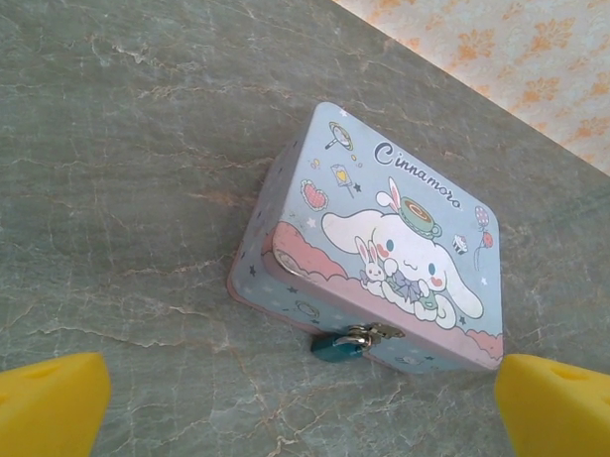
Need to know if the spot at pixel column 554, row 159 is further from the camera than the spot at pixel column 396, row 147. yes
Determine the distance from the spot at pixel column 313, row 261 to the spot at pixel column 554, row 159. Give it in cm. In the real scene, the spot at pixel column 313, row 261 and the spot at pixel column 554, row 159 are separated by 57.8 cm, point to point.
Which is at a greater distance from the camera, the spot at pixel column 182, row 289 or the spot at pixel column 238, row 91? Of the spot at pixel column 182, row 289 and the spot at pixel column 238, row 91, the camera is farther from the spot at pixel column 238, row 91.
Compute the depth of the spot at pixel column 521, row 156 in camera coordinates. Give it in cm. Judging by eye, the spot at pixel column 521, row 156 is 55.6 cm from the camera.
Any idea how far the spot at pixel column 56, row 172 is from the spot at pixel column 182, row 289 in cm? The spot at pixel column 182, row 289 lies at a distance from the spot at pixel column 56, row 172 of about 10.1 cm.
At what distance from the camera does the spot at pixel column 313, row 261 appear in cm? The estimated depth of the spot at pixel column 313, row 261 from the camera is 20.4 cm.
